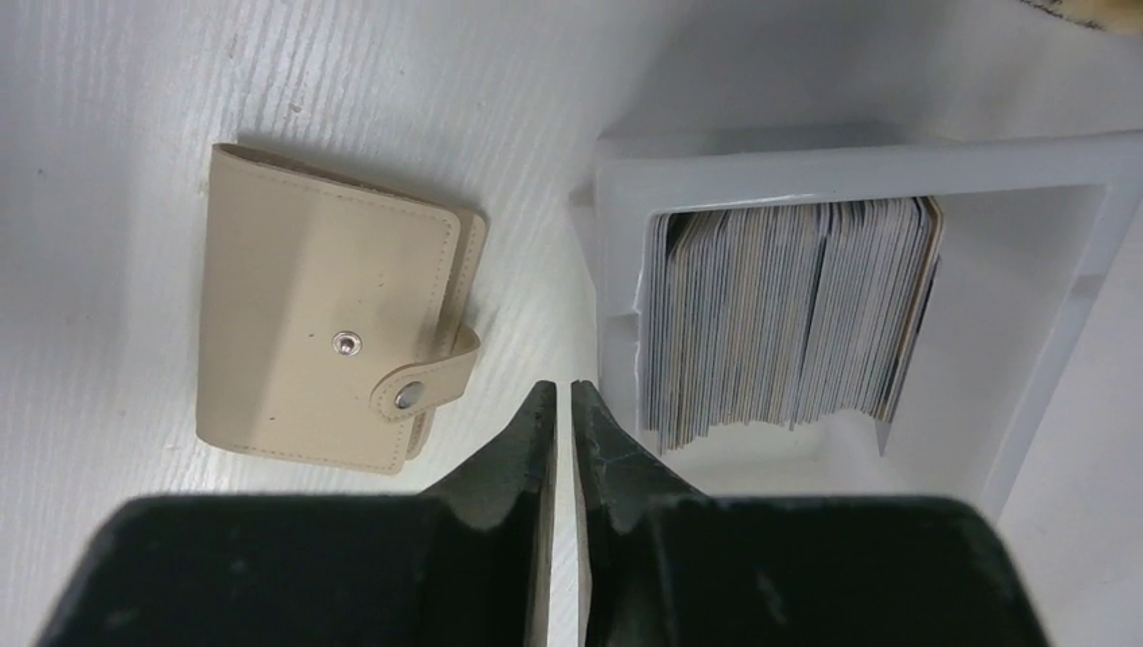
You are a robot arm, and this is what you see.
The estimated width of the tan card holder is 83 millimeters.
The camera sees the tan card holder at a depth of 188 millimeters.
